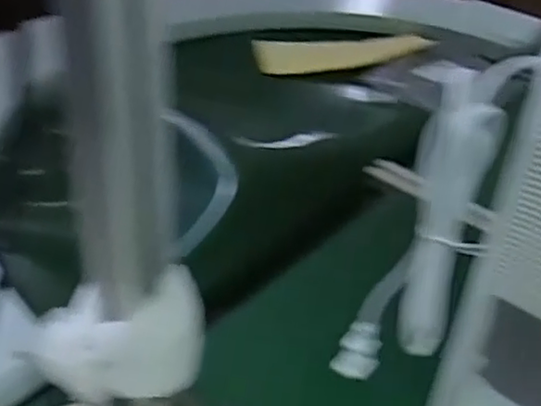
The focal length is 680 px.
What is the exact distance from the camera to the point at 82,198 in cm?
39.7

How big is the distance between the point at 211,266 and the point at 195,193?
0.08 metres

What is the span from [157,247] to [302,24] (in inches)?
32.96

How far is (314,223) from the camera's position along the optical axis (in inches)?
33.33

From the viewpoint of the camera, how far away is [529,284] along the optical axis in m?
0.45

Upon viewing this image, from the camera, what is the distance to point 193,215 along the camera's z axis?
722mm

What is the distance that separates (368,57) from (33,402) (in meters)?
0.78

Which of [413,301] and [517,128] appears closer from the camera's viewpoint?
[517,128]

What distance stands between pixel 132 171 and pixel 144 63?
0.214ft

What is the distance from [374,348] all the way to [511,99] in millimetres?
216

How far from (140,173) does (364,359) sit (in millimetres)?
239

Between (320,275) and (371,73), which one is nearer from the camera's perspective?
(320,275)

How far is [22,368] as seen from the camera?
0.52m

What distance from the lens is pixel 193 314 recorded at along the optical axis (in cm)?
46.7

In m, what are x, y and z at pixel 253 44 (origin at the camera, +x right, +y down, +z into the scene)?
(-0.029, -0.269, 1.151)

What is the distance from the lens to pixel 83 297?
0.45 meters

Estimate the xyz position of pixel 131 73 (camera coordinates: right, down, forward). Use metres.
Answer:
(-0.071, -0.065, 0.345)

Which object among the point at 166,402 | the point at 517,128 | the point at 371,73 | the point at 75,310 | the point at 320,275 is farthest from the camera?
the point at 371,73

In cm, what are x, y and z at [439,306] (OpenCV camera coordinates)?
(11.5, 7.0, 45.8)

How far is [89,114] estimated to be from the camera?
1.173 ft

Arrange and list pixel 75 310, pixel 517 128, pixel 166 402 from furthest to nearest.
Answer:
pixel 166 402, pixel 75 310, pixel 517 128

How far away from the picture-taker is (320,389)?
0.79 m
